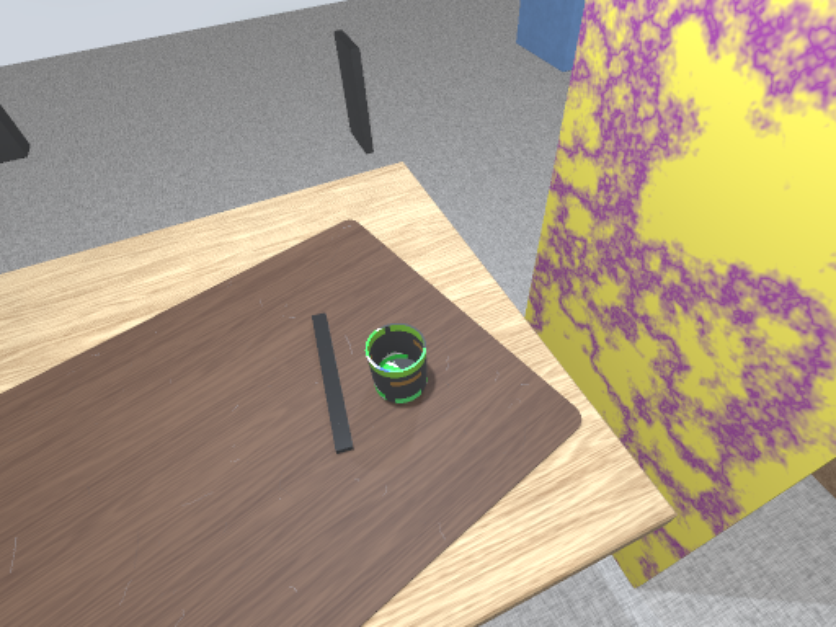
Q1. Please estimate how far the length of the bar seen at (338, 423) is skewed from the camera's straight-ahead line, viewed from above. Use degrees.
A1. 13°

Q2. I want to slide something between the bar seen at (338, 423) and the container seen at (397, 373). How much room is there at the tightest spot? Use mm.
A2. 31mm

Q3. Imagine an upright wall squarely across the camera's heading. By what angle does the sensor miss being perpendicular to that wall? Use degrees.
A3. 41°

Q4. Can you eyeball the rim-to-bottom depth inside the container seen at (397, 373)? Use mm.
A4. 51mm

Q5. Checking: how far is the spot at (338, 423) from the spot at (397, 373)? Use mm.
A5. 76mm

